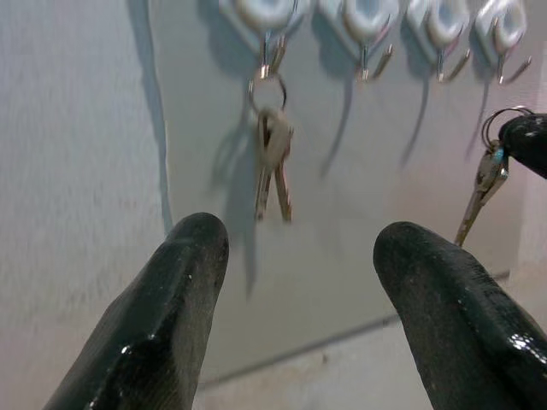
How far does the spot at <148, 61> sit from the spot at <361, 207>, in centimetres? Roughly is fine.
14 centimetres.

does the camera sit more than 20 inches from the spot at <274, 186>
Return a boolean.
False

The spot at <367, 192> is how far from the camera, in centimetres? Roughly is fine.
22 centimetres.

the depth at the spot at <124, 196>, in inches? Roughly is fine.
6 inches.

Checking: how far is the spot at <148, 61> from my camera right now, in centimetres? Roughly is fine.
15 centimetres.

